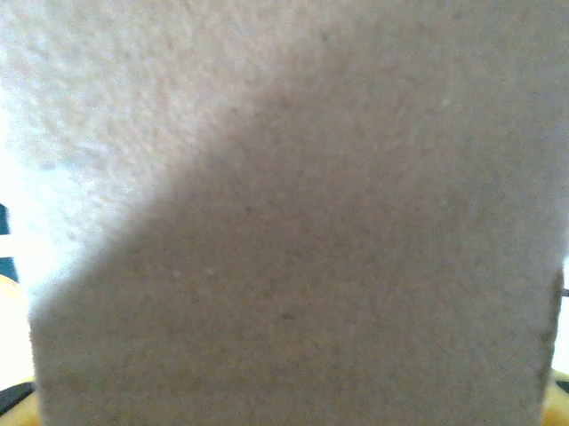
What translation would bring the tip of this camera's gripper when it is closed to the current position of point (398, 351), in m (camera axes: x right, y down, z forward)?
(0.015, -0.014, -0.040)

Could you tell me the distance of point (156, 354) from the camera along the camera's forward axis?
51mm

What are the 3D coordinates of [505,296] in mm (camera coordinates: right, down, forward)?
(33, 12, 52)

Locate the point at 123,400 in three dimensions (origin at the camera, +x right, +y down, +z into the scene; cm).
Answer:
(-2.4, 2.7, 5.1)

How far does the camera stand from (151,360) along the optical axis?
0.169ft

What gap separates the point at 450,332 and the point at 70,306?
0.055 metres

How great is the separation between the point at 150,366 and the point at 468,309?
4.8 cm

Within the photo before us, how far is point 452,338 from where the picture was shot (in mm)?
52

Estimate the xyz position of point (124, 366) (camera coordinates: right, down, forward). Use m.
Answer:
(-0.024, 0.022, 0.052)

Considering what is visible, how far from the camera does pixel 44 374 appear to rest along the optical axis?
0.051 metres

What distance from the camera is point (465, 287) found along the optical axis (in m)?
0.051

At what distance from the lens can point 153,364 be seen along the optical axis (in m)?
0.051

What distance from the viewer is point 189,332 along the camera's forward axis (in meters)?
0.051

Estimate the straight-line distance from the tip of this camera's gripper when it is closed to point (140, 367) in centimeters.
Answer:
4.9

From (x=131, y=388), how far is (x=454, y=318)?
49mm

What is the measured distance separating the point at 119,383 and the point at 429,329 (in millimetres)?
47

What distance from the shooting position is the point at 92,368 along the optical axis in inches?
2.04

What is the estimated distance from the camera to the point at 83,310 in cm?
4.9
